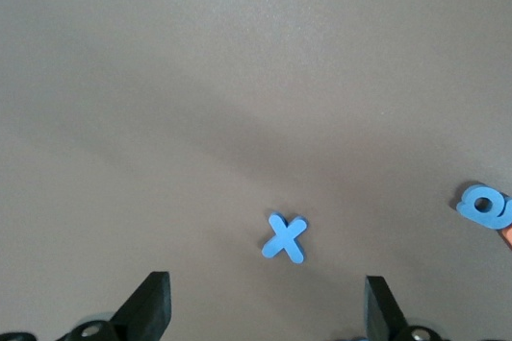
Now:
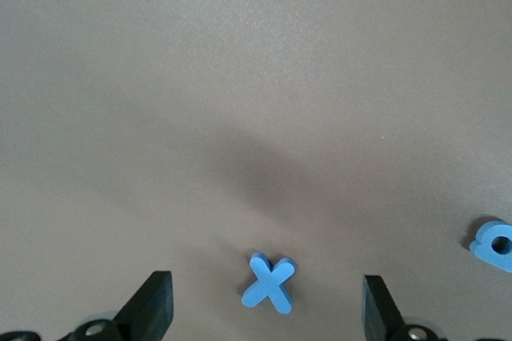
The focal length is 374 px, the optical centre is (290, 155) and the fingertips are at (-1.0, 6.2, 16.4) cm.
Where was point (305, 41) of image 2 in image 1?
[316, 31]
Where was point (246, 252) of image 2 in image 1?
[265, 211]
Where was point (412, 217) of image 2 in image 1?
[407, 182]
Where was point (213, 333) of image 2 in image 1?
[236, 281]
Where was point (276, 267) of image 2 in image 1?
[291, 223]
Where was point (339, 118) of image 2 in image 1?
[344, 97]
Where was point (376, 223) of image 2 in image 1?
[377, 187]
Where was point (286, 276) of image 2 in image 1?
[300, 231]
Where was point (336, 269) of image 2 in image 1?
[342, 226]
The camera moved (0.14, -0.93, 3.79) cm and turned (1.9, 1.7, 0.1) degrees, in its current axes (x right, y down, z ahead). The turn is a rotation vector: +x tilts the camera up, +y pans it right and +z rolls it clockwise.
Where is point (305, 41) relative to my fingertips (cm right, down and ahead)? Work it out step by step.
Match in image 1: (316, 31)
Lens distortion: small
Without the rotation = (316, 31) rotated by (-1.9, -1.7, -0.1) degrees = (304, 45)
Parallax in y = 45 - 41 = 4 px, too small to triangulate
Depth ≈ 20.0 cm
Right of the camera = (x - centre x) * depth / focal length = (305 - 290) * 20.0 / 374 = 0.8 cm
Down from the camera = (y - centre y) * depth / focal length = (41 - 155) * 20.0 / 374 = -6.1 cm
Offset = (right, down, depth) - fingertips = (0.8, -6.1, 20.0) - (-1.0, 6.2, 16.4) = (1.8, -12.3, 3.6) cm
Between the fingers? no
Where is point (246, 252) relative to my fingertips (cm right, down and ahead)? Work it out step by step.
Match in image 1: (265, 211)
Lens distortion: small
Without the rotation = (265, 211) rotated by (-1.9, -1.7, -0.1) degrees = (254, 224)
Parallax in y = 224 - 252 = -28 px
Pixels from centre = 224 - 155 = 69 px
Depth = (focal length * move down - pixels from centre * move ahead) / parallax = (374 * (-0.93) - 69 * 3.79) / (-28) = (-347.82 - 261.51) / (-28) = -609.33 / (-28) = 21.8 cm
Right of the camera = (x - centre x) * depth / focal length = (246 - 290) * 21.8 / 374 = -2.6 cm
Down from the camera = (y - centre y) * depth / focal length = (252 - 155) * 21.8 / 374 = 5.7 cm
Offset = (right, down, depth) - fingertips = (-2.6, 5.7, 21.8) - (-1.0, 6.2, 16.4) = (-1.6, -0.5, 5.4) cm
Between the fingers? no
